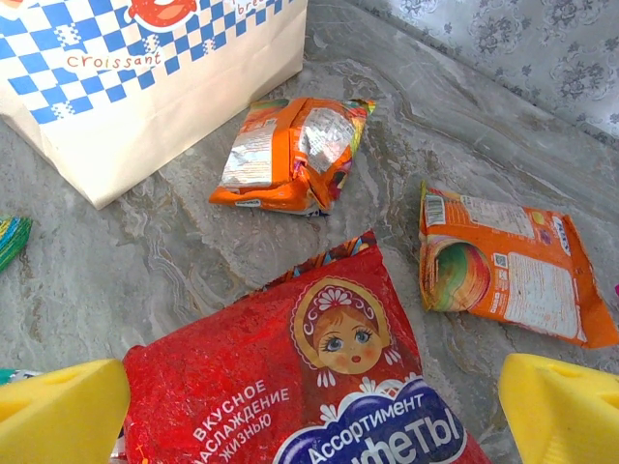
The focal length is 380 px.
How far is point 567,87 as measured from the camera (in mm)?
454

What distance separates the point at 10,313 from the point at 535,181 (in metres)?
0.50

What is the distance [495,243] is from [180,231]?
270 millimetres

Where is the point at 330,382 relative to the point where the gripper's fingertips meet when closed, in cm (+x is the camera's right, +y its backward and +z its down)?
(1.1, -13.7, 5.6)

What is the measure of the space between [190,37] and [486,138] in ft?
1.07

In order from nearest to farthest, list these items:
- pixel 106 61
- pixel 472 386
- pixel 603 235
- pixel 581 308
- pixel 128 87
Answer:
pixel 106 61
pixel 128 87
pixel 472 386
pixel 581 308
pixel 603 235

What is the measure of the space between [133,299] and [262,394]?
13.7cm

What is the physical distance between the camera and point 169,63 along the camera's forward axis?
0.914ft

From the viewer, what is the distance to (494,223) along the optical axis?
331mm

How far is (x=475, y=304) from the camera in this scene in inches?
11.61

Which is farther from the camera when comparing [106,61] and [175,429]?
[106,61]

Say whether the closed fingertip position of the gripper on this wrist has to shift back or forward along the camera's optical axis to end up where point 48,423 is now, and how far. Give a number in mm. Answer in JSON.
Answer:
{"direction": "back", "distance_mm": 26}

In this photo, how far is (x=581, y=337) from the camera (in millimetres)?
297

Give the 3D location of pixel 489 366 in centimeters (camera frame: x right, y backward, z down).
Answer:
(14.2, -29.8, 10.7)

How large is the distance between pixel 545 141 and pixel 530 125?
0.03m

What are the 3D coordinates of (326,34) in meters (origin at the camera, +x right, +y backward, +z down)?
(0.020, -0.493, -0.260)

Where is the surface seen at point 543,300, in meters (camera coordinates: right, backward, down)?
(0.185, -0.298, 0.054)

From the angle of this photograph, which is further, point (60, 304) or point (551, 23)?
point (551, 23)

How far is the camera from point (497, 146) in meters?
0.42

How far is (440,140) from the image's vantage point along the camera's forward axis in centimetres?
41.6

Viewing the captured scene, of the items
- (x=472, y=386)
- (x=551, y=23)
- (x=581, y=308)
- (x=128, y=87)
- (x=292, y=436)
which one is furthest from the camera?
(x=551, y=23)

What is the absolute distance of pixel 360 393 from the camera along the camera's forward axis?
0.23m

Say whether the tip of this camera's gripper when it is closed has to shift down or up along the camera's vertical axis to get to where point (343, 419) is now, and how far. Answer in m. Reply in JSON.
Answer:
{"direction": "down", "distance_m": 0.075}

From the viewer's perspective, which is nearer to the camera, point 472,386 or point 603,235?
point 472,386

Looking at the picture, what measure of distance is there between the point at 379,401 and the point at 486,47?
18.39 inches

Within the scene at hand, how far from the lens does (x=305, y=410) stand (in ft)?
0.74

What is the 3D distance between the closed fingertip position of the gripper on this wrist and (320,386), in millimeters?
149
